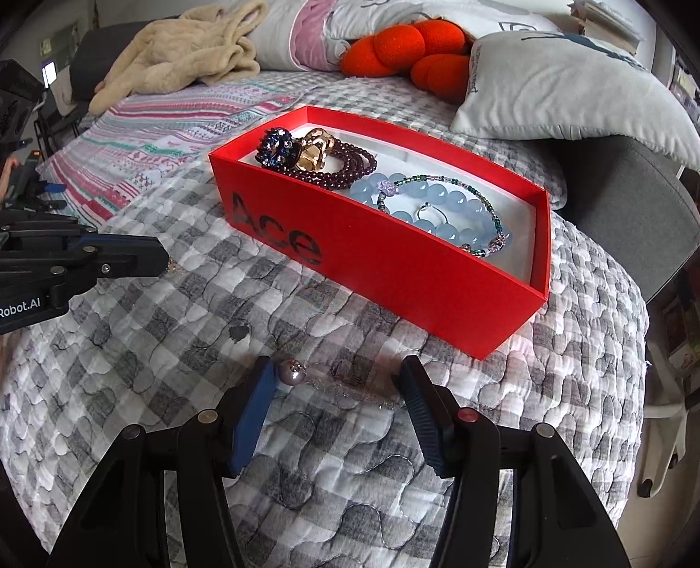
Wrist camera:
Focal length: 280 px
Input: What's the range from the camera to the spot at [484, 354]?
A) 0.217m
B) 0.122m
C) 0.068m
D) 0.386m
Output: B
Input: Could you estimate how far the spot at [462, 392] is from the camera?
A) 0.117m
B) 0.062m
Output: A
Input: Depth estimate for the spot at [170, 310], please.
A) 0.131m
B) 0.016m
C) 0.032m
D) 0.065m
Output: A
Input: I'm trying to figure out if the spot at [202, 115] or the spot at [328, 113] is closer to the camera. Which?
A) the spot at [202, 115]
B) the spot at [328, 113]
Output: B
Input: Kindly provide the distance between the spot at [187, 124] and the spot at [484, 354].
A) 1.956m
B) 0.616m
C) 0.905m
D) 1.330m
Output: B
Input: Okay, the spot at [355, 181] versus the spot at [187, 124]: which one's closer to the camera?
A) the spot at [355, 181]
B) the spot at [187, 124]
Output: A
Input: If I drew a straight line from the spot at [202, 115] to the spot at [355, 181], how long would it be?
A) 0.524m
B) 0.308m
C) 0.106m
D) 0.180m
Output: A
